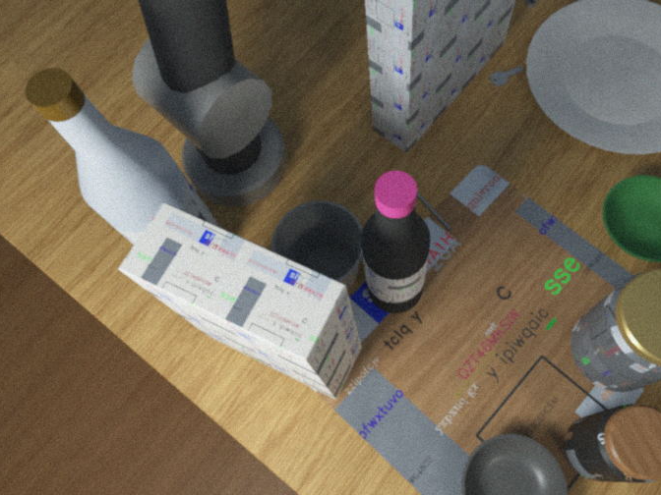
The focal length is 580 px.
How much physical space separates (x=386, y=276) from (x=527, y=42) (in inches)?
16.30

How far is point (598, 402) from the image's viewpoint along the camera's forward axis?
562 mm

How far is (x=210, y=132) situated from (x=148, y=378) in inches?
34.15

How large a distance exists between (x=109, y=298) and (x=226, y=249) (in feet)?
0.95

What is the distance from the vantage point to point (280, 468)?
1.880 ft

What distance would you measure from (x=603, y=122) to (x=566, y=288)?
0.21 meters

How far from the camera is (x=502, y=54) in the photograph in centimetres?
72.3

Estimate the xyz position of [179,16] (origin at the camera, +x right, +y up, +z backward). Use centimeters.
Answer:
(-11.5, 17.7, -45.6)

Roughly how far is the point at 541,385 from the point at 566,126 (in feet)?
0.98

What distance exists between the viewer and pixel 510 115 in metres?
0.69

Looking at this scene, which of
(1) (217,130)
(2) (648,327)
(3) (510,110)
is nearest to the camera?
(2) (648,327)

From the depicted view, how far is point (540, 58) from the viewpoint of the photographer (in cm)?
69.8

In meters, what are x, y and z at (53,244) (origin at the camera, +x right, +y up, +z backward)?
(-0.313, 0.004, -0.688)

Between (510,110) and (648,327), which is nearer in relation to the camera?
(648,327)

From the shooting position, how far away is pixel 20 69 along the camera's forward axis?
786mm

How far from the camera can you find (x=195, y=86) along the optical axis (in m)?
0.52

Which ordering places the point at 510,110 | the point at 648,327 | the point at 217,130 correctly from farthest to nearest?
the point at 510,110 → the point at 217,130 → the point at 648,327

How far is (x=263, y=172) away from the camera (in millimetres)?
655

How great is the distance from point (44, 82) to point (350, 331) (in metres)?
0.29

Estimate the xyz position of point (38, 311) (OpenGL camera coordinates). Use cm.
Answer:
(-64.5, -14.3, -135.0)

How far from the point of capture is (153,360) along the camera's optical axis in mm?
626
